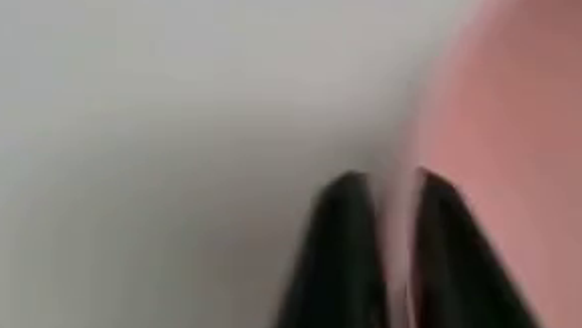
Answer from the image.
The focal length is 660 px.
14 centimetres — is point <301, 83> closer than that to the camera? Answer yes or no.
=> no
How far away does point <154, 210> sit from the point where this was shot?
=> 18.1 centimetres
distance from point <190, 218> to point <264, 216>?
=> 2.1 centimetres
Please tell me the depth of point <264, 216> as seen from the camera.
=> 18.9 centimetres
distance camera point <200, 272>
=> 17.5 centimetres
Compare point <506, 224> with point <190, 218>: which one is closer to the camera?
=> point <506, 224>
Camera distance of point <43, 188>?
=> 17.5 centimetres
what's the real distance point <154, 210> to point <301, 83>
=> 6.8 centimetres
